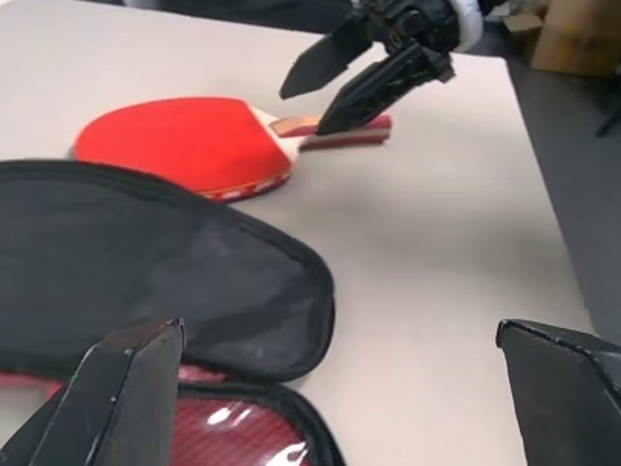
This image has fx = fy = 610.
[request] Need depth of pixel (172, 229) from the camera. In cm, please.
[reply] Roughly 37.3 cm
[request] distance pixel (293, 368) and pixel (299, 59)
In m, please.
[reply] Roughly 0.224 m
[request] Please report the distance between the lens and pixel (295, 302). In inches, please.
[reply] Roughly 13.1 in
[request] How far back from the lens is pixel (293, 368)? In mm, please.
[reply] Roughly 291 mm
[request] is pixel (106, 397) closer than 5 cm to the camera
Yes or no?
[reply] No
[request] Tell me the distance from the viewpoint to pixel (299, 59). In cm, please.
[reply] Roughly 41.7 cm
